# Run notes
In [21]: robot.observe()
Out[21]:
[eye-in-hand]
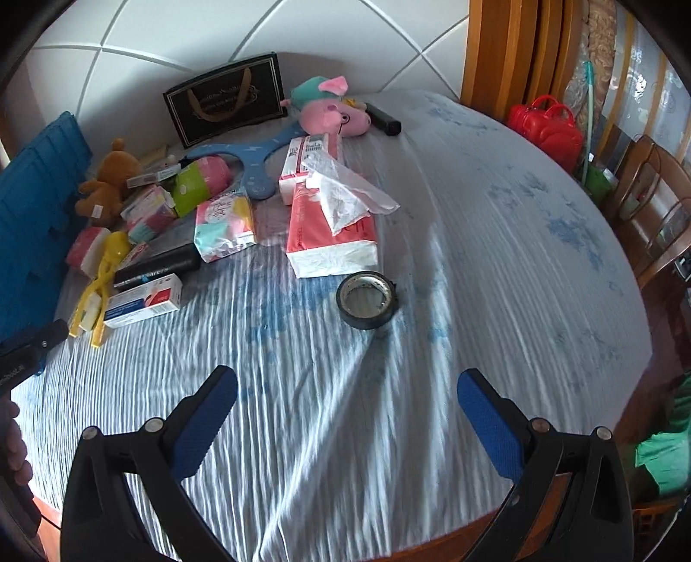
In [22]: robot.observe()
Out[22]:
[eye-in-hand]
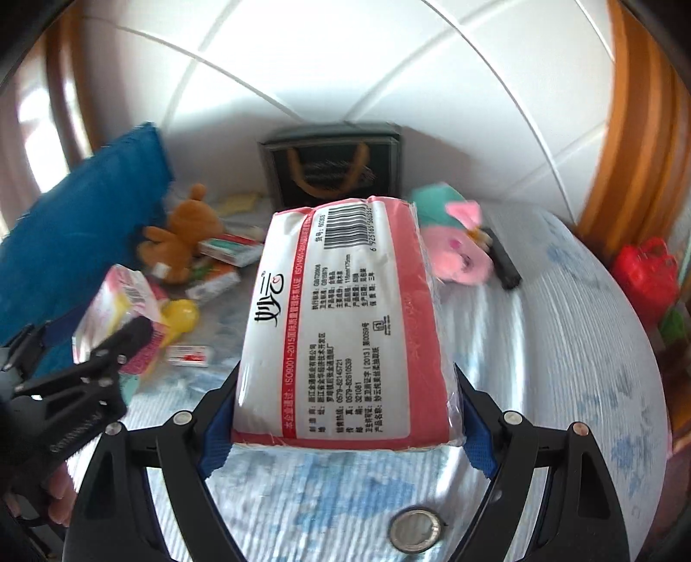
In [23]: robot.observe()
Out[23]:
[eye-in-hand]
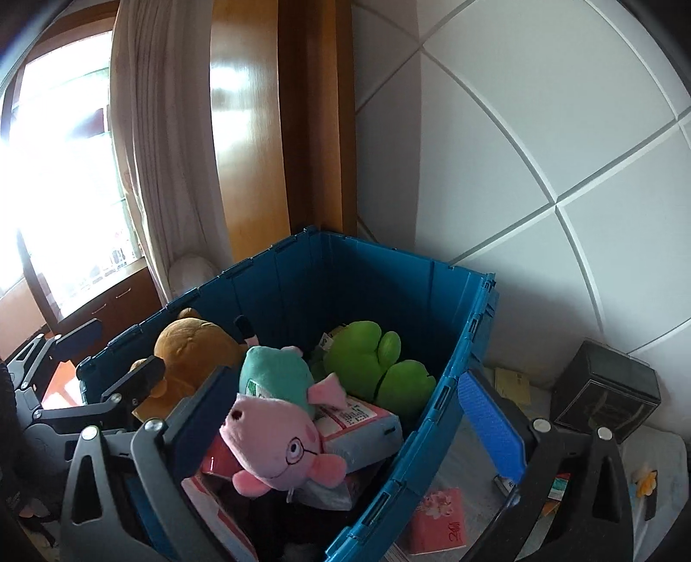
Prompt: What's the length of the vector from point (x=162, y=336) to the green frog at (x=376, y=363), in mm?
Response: 324

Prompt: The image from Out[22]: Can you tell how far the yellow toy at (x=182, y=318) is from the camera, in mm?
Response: 355

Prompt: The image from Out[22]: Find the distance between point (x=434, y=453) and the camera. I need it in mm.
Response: 241

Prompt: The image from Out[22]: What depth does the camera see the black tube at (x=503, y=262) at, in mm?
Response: 394

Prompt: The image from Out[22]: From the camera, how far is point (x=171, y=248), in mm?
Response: 400

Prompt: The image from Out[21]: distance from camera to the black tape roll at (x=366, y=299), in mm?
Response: 265

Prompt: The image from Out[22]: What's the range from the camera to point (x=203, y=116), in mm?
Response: 506

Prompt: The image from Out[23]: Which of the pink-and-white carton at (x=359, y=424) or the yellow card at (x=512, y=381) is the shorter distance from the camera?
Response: pink-and-white carton

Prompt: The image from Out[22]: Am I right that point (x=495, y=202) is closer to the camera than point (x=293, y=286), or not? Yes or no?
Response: No

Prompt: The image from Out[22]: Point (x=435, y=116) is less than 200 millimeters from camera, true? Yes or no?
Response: No

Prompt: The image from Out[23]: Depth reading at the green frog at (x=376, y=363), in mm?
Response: 417

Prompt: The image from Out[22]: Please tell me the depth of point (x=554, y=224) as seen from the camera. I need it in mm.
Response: 512

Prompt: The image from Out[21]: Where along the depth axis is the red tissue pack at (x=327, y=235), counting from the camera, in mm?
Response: 247

